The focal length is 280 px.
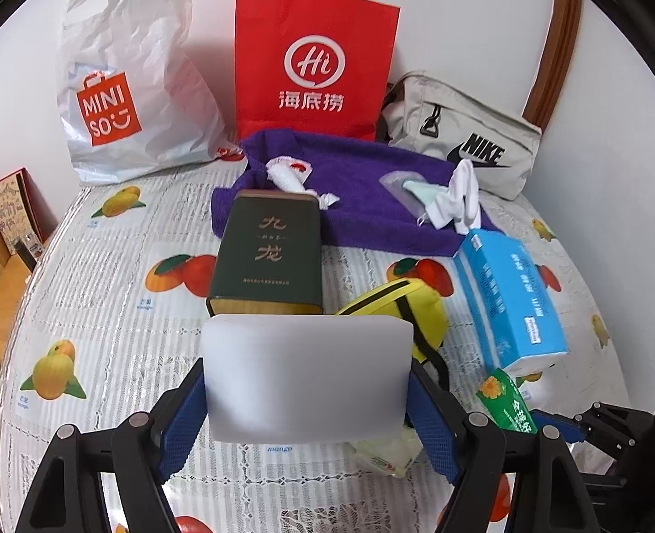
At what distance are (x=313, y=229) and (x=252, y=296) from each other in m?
0.079

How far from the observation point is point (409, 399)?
0.100 m

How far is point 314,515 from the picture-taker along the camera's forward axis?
13.6 cm

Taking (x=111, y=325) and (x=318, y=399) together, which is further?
(x=111, y=325)

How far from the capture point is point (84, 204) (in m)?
0.292

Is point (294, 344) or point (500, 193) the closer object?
point (294, 344)

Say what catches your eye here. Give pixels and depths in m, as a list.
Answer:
- yellow pouch (417,309): 0.234 m
- white foam block (307,359): 0.097 m
- pale green wipes pack (385,455): 0.150 m
- blue tissue box (509,290): 0.231 m
- Nike bag (463,135): 0.417 m
- red paper bag (312,62): 0.326 m

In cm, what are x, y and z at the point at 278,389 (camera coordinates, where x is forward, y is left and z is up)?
(9.5, 1.8, -4.5)

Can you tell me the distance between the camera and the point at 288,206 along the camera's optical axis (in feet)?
0.786

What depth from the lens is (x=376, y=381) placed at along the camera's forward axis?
10.1cm

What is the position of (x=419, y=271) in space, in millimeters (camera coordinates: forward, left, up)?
(305, -104, -4)

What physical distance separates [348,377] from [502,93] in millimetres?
772

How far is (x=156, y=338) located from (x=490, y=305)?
1.025ft

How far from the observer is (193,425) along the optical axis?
78mm

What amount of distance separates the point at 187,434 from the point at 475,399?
0.789 feet

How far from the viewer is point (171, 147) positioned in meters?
0.319

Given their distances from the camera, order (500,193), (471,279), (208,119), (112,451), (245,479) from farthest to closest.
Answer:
1. (500,193)
2. (208,119)
3. (471,279)
4. (245,479)
5. (112,451)

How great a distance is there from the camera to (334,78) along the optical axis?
13.71 inches
